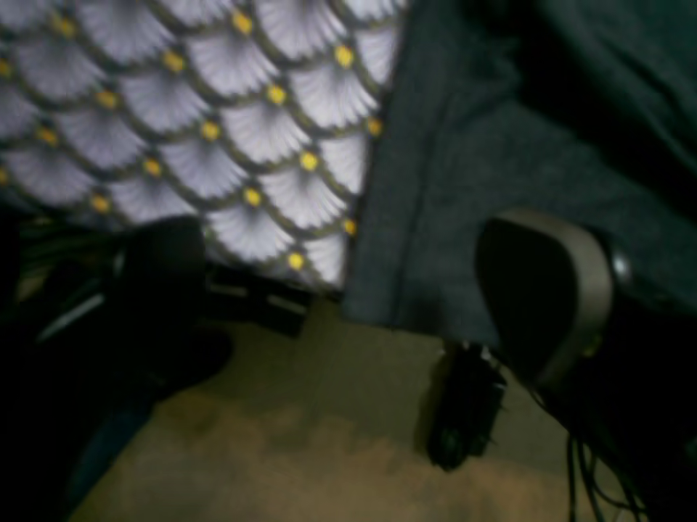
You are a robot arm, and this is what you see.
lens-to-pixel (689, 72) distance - 0.15 metres
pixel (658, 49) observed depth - 0.14 metres
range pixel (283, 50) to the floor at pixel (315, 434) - 0.96 metres
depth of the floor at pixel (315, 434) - 0.96 metres
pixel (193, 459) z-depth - 0.98 metres
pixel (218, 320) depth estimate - 0.90 metres
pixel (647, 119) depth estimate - 0.14 metres
